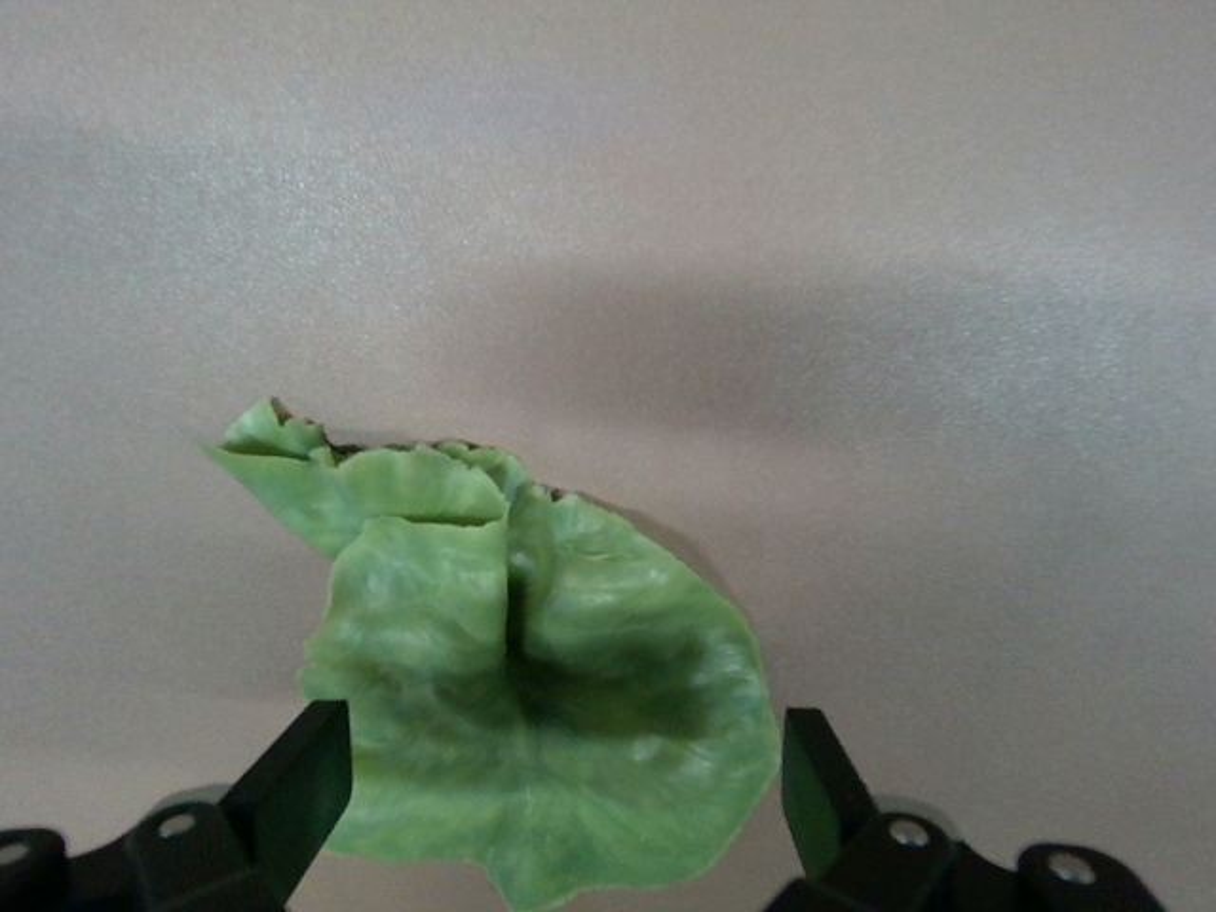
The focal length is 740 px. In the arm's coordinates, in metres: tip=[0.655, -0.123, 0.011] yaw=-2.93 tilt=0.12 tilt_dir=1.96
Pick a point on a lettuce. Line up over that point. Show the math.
Lettuce: at (542, 686)
Where the gripper would land: (568, 733)
Error right in the image: about -0.006 m
Error up in the image: about 0.010 m
Image right, in the arm's axes = (cos(yaw), sin(yaw)) = (cos(-2.93), sin(-2.93)) = (-0.978, -0.210)
Image up, in the arm's axes = (-sin(yaw), cos(yaw)) = (0.210, -0.978)
Move = error right * image right + error up * image up = -0.006 * (-0.978, -0.210) + 0.010 * (0.210, -0.978) = (0.008, -0.009) m
Goal = tip + move = (0.655, -0.123) + (0.008, -0.009) = (0.663, -0.132) m
Length of the move = sqrt(0.008^2 + (-0.009)^2) = 0.012 m
Lined up already (within 0.02 m)? 0.012 < 0.02, so yes
